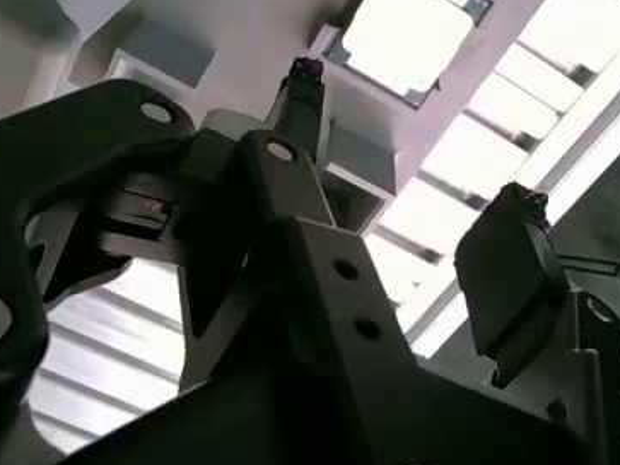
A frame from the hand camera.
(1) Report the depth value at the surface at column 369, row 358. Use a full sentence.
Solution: Relative to the camera, the surface at column 369, row 358 sits at a depth of 7.5 cm.
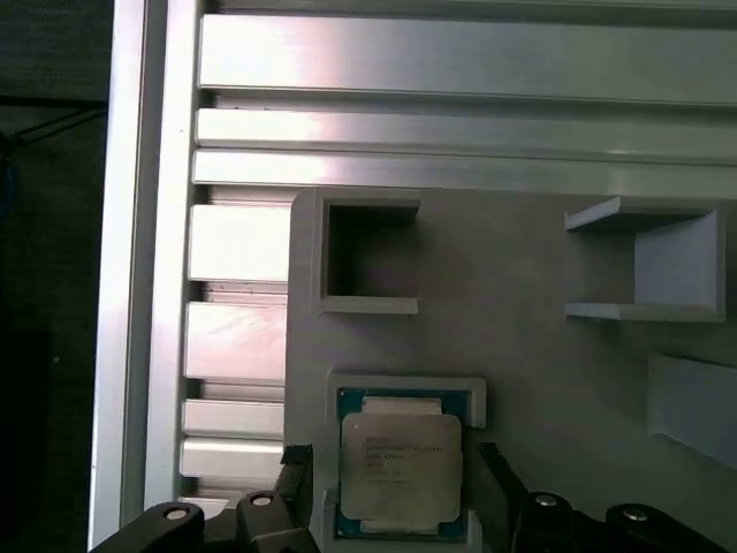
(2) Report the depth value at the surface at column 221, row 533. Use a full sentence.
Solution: Relative to the camera, the surface at column 221, row 533 sits at a depth of 10.2 cm.
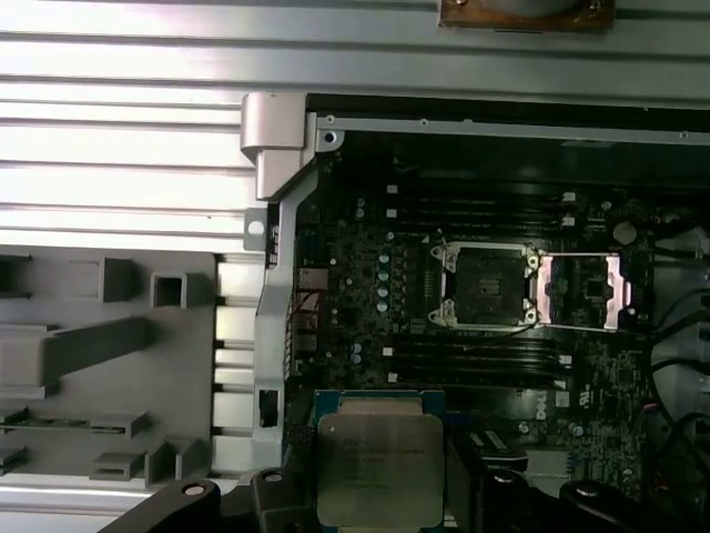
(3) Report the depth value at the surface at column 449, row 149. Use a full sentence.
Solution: Relative to the camera, the surface at column 449, row 149 sits at a depth of 27.4 cm.
